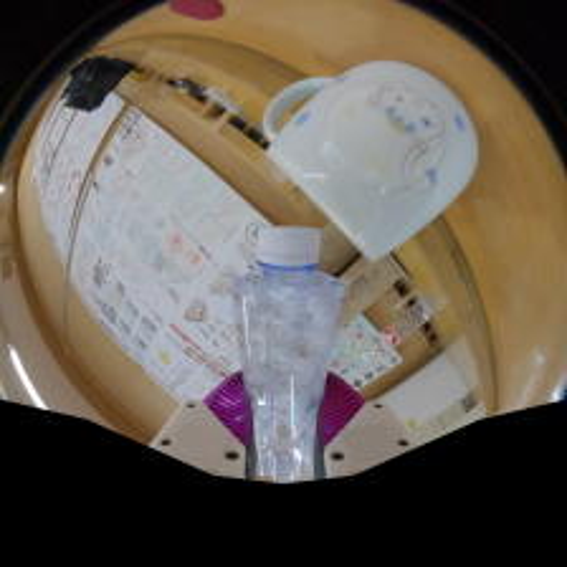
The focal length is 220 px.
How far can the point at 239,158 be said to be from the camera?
628 mm

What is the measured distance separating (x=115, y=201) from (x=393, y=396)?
4.988 ft

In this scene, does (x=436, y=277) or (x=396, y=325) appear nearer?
(x=436, y=277)

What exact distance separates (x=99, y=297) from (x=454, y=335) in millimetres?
1522

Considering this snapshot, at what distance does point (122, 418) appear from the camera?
133.9 centimetres

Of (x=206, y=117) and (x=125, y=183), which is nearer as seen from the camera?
(x=206, y=117)

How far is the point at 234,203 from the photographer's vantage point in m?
0.676

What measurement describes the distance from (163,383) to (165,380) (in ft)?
0.168

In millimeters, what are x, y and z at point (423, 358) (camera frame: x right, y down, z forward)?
(647, 348, 826)

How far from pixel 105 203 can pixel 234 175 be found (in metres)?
0.685

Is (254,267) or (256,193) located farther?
(254,267)

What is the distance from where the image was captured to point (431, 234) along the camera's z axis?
0.187 metres

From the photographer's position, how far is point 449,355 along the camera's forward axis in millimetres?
617

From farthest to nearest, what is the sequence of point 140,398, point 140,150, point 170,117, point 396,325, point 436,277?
point 140,398
point 140,150
point 170,117
point 396,325
point 436,277

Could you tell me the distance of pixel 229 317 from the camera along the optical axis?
845 millimetres

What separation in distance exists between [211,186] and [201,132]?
8.47 inches

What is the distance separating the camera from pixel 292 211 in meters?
0.678

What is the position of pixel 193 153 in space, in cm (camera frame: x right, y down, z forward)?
(-31.5, -45.2, 62.8)

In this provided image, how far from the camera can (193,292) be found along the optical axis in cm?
82.3

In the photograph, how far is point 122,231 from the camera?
2.511 feet

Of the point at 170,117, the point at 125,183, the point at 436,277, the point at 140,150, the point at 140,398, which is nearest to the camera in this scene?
the point at 436,277

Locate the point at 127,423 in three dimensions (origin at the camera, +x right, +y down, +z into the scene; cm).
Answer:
(-150.4, 136.3, 134.6)

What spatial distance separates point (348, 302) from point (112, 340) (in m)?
1.415
